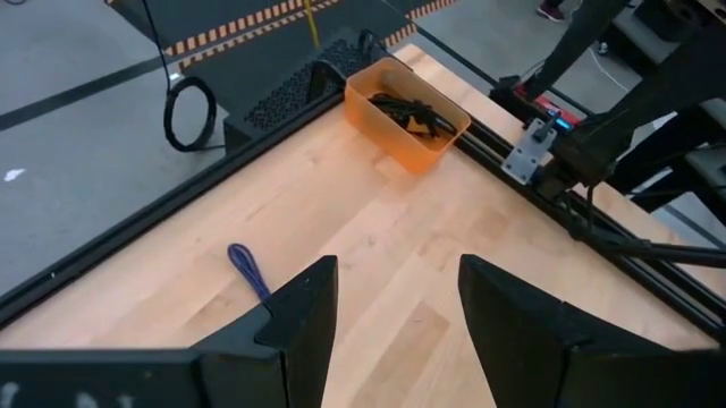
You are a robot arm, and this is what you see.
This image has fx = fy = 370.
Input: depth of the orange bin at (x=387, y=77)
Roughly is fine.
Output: 63 cm
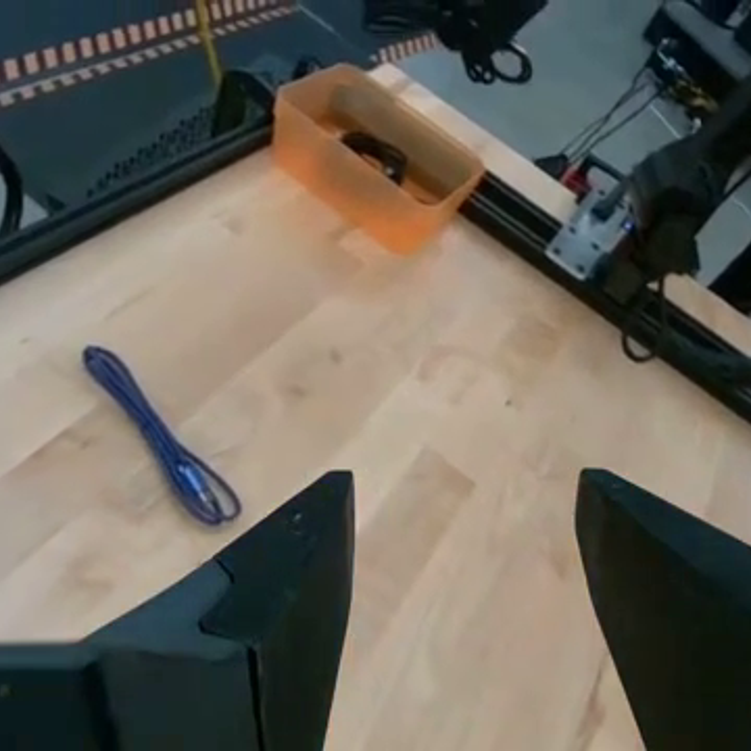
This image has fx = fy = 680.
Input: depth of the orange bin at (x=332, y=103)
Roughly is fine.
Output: 68 cm
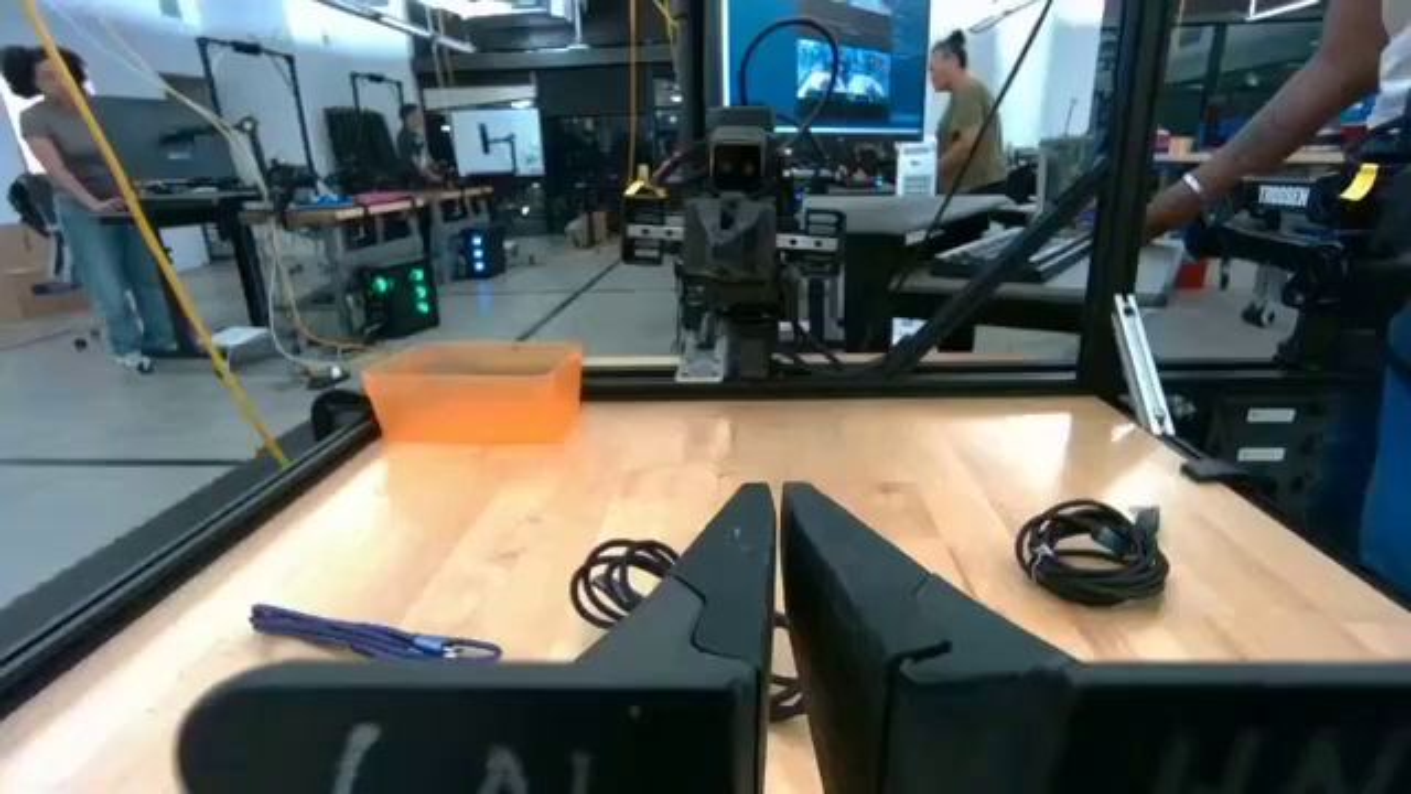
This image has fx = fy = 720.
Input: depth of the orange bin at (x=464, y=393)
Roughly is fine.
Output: 65 cm
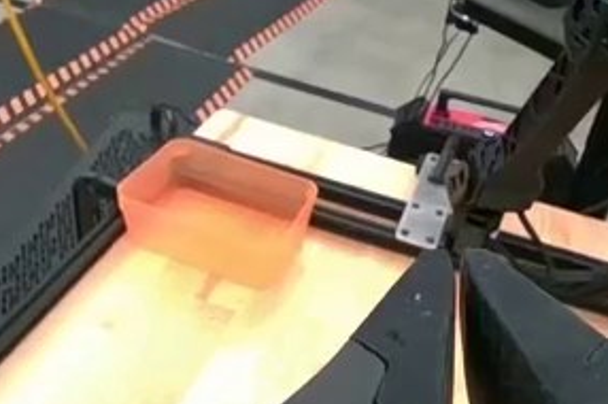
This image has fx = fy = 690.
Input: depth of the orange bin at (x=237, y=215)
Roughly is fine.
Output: 79 cm
